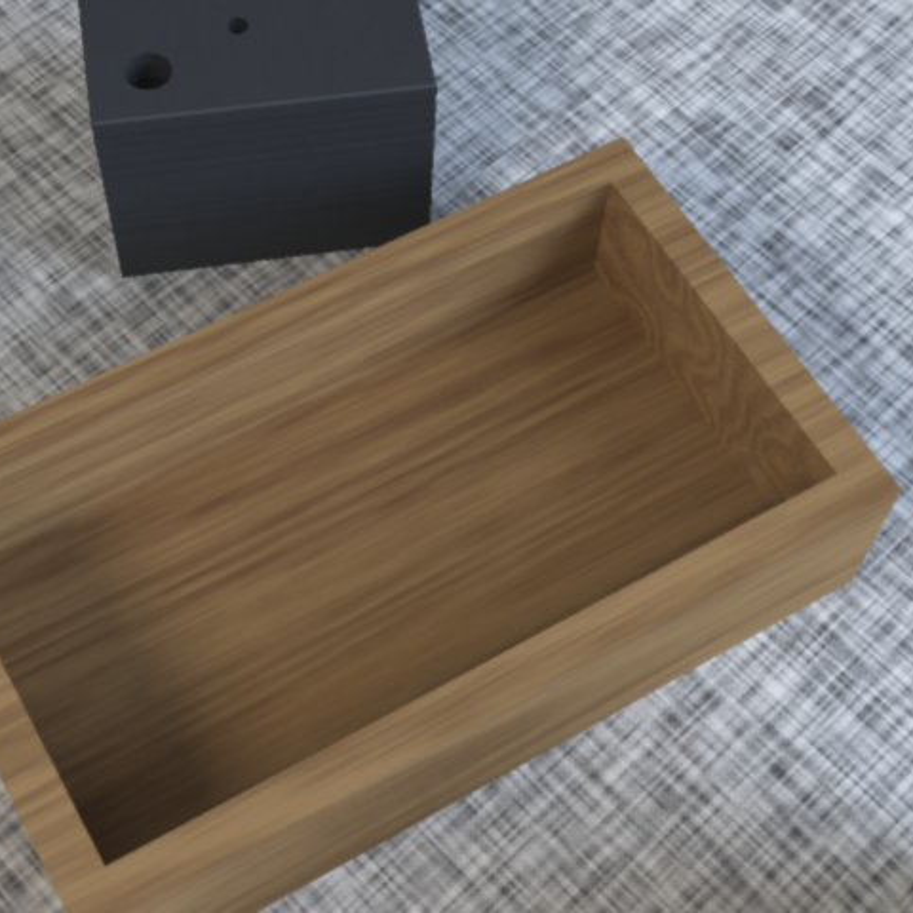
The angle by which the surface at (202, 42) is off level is 0°.
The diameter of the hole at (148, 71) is 1 centimetre.
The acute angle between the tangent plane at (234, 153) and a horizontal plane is 90°.
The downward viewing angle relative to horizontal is 61°.
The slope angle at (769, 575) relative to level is 90°.
